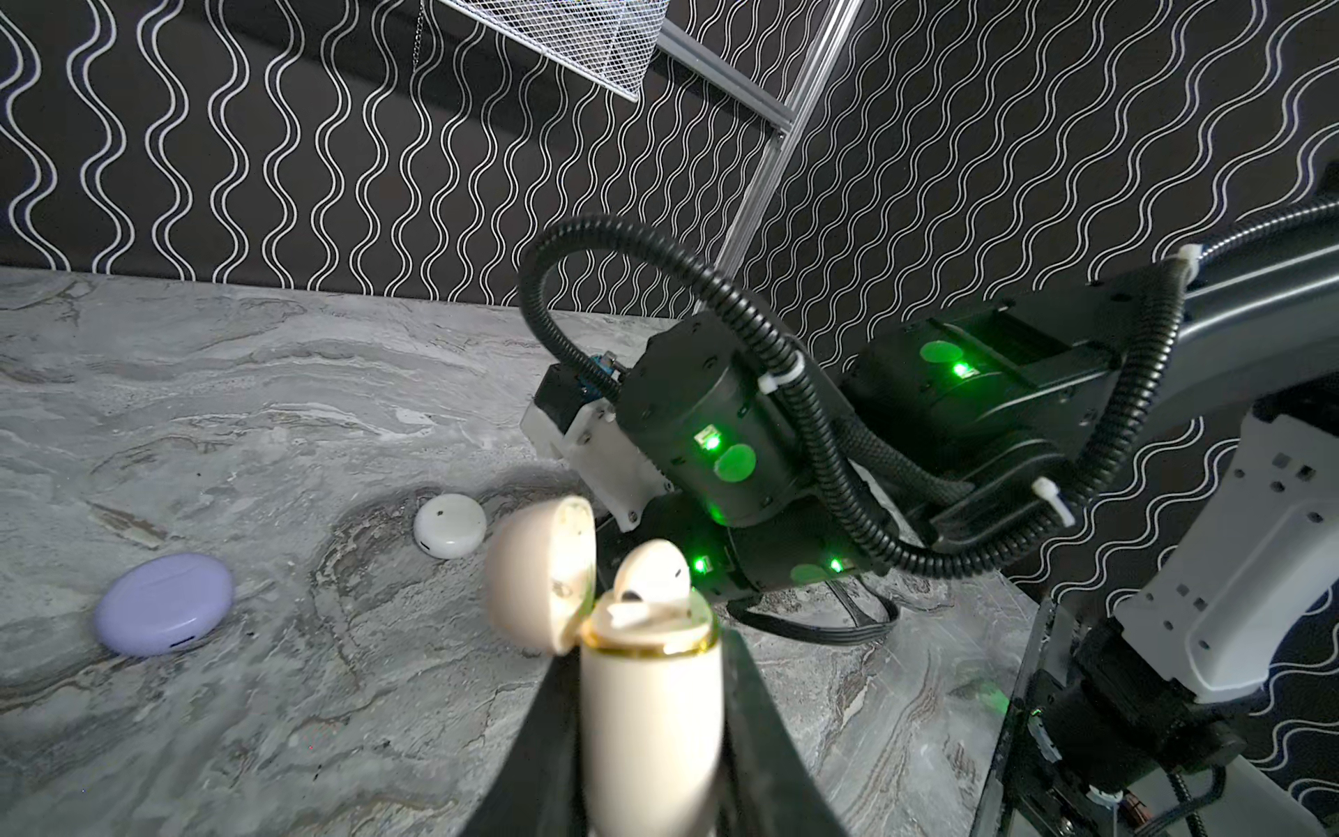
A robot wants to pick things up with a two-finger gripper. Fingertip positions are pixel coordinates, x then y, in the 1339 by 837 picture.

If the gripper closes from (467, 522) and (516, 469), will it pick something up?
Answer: No

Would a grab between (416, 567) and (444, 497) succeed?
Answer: Yes

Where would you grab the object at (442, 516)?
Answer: [[398, 525], [497, 541]]

